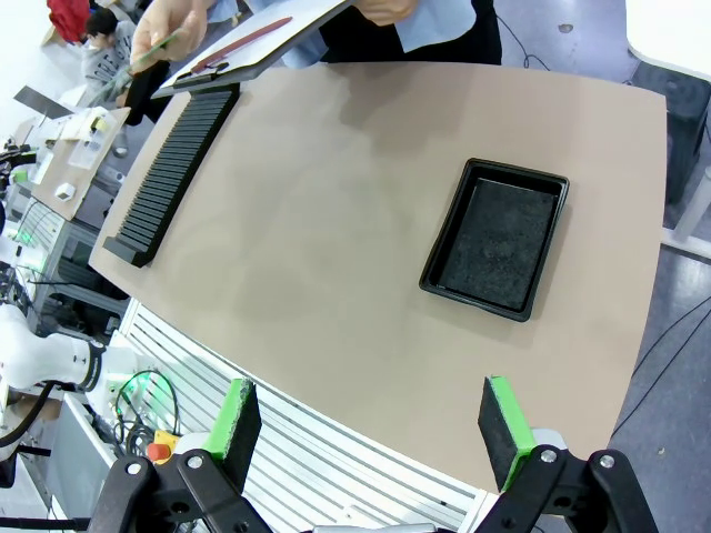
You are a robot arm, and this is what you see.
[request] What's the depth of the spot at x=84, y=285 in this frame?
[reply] around 1957 mm
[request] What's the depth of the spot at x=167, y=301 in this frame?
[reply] around 719 mm
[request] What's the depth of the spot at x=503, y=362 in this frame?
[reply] around 436 mm
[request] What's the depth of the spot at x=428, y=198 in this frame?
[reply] around 548 mm
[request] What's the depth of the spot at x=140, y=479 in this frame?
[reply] around 81 mm
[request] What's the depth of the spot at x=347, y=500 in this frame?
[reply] around 597 mm
